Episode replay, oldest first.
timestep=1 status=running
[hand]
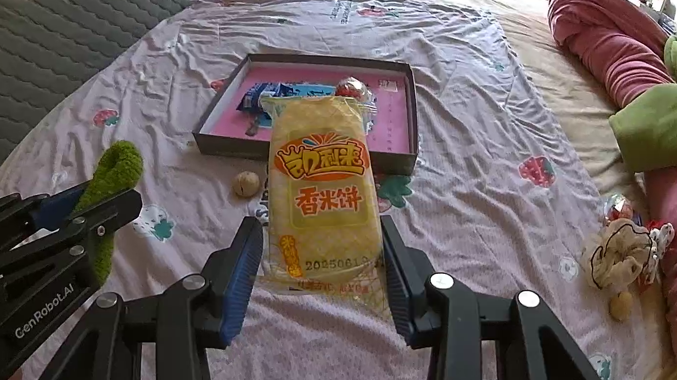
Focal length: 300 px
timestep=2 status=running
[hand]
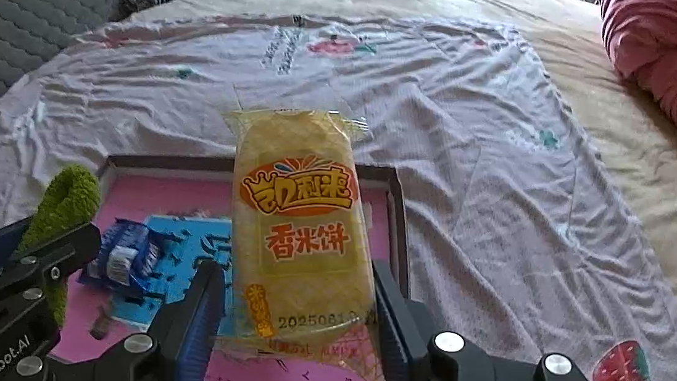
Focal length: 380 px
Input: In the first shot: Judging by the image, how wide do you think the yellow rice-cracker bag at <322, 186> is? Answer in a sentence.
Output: From the image, the width of the yellow rice-cracker bag at <322, 186> is estimated at 4 centimetres.
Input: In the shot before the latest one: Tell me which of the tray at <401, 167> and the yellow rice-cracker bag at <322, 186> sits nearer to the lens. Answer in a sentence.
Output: Looking at the tray at <401, 167> and the yellow rice-cracker bag at <322, 186>, what sits nearer the lens is the yellow rice-cracker bag.
